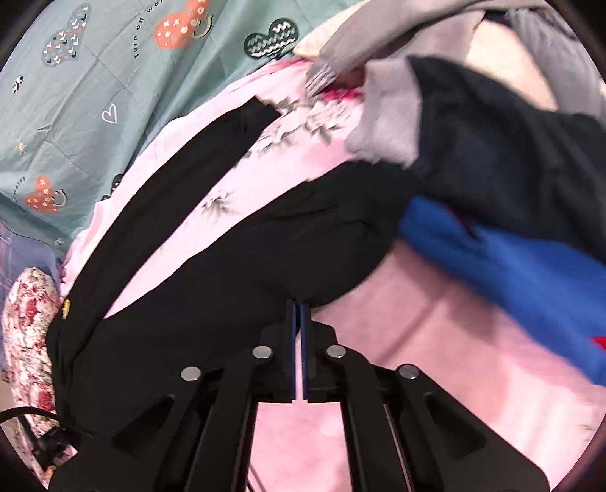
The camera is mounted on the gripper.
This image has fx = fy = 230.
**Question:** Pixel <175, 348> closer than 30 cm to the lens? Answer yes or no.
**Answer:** yes

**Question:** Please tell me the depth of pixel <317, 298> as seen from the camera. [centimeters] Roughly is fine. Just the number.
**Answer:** 17

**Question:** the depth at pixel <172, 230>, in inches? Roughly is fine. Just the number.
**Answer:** 10

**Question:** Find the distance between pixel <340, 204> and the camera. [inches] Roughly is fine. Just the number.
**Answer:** 7

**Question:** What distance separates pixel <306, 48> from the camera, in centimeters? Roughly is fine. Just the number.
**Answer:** 33

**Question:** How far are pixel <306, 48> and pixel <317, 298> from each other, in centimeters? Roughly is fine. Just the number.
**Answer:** 45

